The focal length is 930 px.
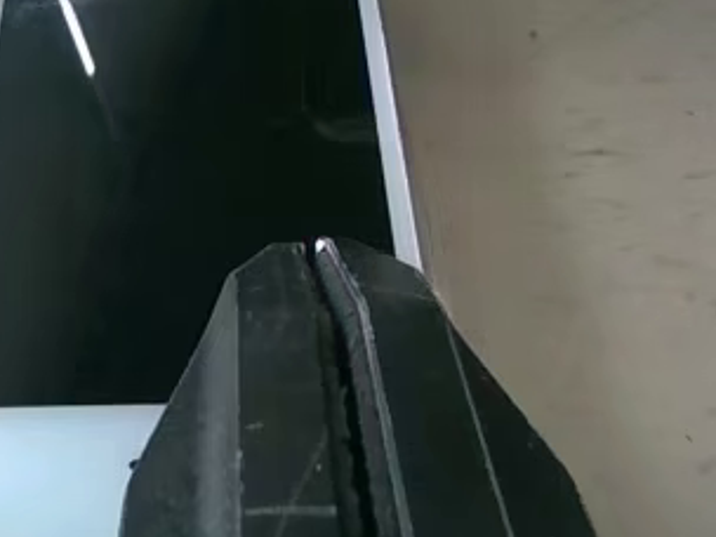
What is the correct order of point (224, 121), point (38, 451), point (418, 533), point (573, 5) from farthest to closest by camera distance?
1. point (573, 5)
2. point (224, 121)
3. point (38, 451)
4. point (418, 533)

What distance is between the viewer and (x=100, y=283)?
0.109 metres

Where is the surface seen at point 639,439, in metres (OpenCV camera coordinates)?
(0.034, 0.021, 0.122)

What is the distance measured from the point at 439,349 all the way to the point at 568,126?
0.085m

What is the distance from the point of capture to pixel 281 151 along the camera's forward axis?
123 millimetres

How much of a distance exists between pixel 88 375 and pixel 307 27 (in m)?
0.062

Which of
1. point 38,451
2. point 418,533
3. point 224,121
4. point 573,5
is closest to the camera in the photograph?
point 418,533

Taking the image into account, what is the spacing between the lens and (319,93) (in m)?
0.130

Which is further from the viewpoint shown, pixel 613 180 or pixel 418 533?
pixel 613 180

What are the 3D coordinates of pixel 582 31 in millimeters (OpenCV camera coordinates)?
(37, -40, 159)

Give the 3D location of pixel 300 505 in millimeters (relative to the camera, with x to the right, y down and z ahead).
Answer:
(-4, 15, 59)

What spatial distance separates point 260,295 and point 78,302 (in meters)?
0.032

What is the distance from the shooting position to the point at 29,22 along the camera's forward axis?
127 millimetres

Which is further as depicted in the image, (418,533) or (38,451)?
(38,451)

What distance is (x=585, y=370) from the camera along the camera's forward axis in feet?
0.411

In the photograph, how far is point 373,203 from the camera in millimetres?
122

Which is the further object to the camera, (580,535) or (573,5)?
(573,5)

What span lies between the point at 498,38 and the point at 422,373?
9.9 cm

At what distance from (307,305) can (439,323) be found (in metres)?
0.012

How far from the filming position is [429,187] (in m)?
0.136

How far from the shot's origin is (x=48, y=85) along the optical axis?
0.122 m

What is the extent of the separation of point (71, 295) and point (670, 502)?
75 mm

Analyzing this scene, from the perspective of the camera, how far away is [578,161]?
0.144 m
